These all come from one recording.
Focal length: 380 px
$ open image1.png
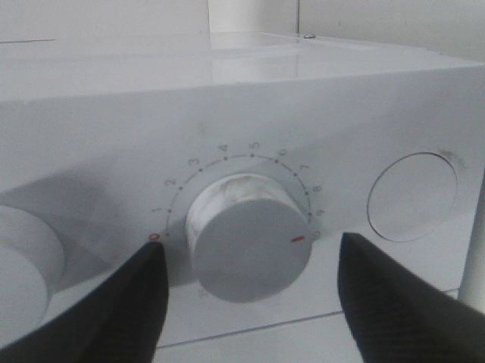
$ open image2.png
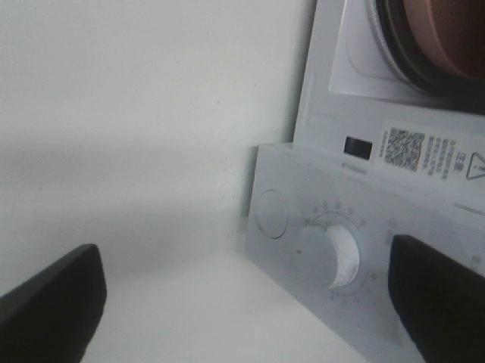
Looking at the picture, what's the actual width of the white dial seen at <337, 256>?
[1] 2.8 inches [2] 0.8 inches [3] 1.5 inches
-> [3]
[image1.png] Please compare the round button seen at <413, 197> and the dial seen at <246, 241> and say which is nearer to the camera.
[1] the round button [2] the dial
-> [2]
